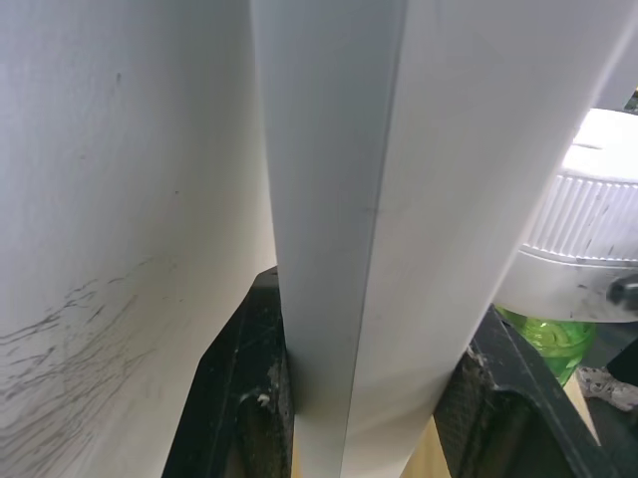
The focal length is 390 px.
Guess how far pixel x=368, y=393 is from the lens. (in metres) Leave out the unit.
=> 0.064
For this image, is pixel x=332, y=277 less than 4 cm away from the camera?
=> no
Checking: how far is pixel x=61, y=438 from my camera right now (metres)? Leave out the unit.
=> 0.085
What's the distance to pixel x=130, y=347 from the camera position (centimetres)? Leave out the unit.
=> 9.7
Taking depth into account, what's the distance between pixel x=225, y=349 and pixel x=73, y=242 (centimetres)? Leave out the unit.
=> 3.7
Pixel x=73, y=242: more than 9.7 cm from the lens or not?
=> no
